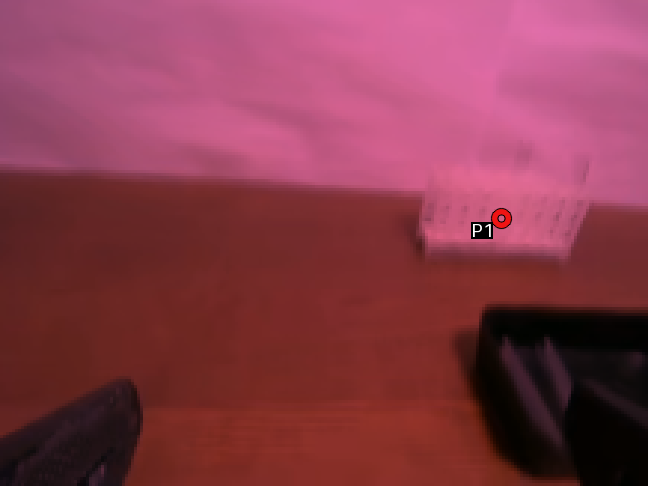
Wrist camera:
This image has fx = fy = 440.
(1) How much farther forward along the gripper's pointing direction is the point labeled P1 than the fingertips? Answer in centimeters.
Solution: 38.0 centimetres
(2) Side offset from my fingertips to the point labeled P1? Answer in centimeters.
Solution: Right 15.6 centimetres
